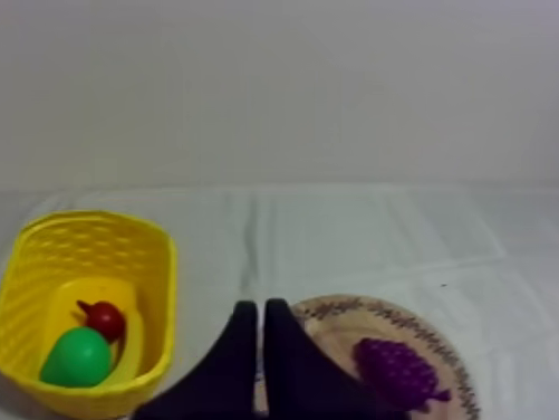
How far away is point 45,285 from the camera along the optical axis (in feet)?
1.56

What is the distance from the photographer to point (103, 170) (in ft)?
2.23

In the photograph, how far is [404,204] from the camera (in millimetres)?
768

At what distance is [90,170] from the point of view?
0.67m

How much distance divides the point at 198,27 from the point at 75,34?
17.7cm

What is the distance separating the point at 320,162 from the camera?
2.482ft

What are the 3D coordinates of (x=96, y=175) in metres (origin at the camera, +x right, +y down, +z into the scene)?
(-0.307, -0.058, 0.681)

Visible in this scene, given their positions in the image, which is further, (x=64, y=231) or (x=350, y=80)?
(x=350, y=80)

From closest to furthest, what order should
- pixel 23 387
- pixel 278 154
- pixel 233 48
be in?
pixel 23 387 → pixel 233 48 → pixel 278 154

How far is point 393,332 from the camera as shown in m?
0.54

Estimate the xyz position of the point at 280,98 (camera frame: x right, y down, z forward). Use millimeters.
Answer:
(3, -173, 662)

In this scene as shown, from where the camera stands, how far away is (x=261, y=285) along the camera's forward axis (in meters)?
0.60

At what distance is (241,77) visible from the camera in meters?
0.62

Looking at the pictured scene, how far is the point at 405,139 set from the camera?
0.76 metres

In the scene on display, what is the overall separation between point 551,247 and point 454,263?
250mm

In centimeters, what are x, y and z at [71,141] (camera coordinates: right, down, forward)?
(-33.0, -11.1, 62.8)

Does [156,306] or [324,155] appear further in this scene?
[324,155]

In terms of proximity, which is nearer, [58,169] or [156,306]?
[156,306]

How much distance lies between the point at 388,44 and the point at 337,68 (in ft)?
0.30

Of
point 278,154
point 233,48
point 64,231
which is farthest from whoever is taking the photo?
point 278,154

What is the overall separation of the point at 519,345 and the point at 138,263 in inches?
21.82

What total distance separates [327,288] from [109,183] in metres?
0.40

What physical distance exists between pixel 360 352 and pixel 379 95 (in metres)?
0.41
